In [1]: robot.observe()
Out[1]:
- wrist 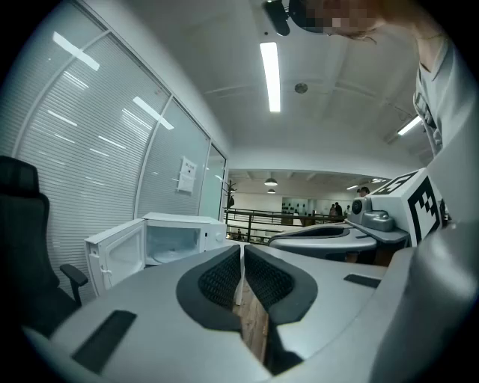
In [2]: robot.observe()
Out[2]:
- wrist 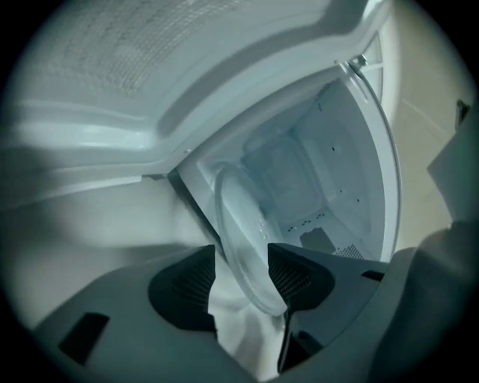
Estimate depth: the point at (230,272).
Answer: 0.15 meters.
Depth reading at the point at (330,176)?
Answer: 0.24 meters.
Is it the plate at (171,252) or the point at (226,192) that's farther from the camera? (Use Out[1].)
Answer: The point at (226,192).
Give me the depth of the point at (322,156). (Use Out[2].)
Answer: 0.23 meters.
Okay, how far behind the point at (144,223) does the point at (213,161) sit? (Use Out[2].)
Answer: 0.06 meters.
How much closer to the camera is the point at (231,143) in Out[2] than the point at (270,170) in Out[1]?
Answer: 2.59 meters.
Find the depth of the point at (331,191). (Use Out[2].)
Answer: 0.26 meters.
